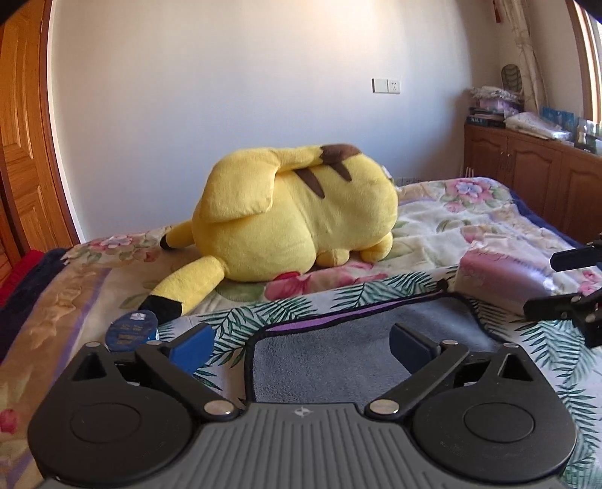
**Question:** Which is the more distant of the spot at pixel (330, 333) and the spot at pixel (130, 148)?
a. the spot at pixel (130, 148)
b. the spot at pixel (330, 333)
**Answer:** a.

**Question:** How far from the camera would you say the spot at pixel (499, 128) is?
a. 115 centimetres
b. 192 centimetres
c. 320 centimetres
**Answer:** a.

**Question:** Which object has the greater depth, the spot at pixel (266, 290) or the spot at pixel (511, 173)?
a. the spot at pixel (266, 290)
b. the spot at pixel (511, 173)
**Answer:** b.

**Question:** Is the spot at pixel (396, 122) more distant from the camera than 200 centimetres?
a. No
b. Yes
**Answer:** a.

